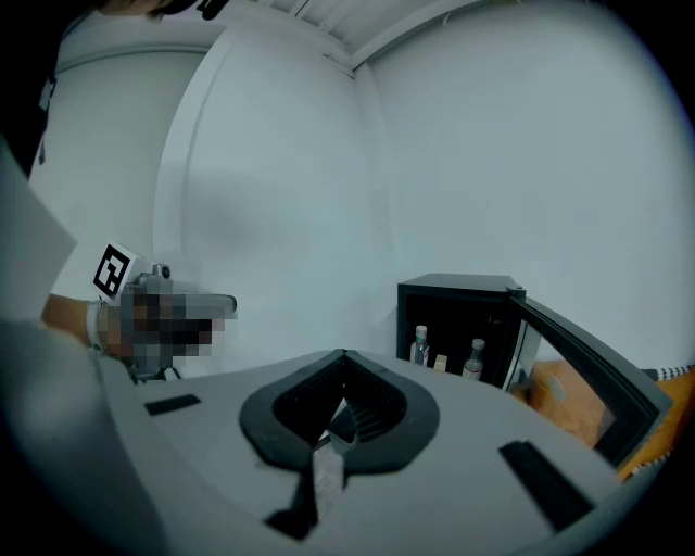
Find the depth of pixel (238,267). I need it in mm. 512 mm
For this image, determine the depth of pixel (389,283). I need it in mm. 917 mm
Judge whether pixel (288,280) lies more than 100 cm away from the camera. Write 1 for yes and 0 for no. 0
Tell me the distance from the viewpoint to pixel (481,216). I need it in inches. 22.6 in
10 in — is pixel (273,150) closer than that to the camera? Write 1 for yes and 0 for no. 0
